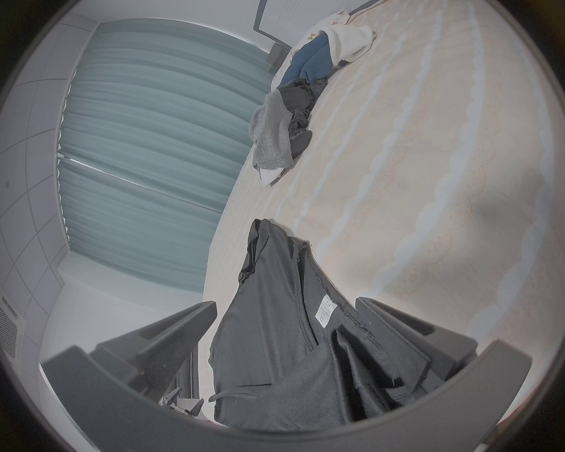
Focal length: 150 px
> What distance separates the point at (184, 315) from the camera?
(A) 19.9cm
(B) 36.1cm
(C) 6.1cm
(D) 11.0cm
C
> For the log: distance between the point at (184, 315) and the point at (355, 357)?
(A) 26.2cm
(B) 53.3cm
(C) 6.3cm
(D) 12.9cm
D
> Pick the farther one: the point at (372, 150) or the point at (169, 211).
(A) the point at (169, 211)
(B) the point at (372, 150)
A
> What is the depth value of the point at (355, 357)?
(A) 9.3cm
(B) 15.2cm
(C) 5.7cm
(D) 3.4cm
A
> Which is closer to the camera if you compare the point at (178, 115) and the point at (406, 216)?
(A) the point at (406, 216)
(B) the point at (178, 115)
A
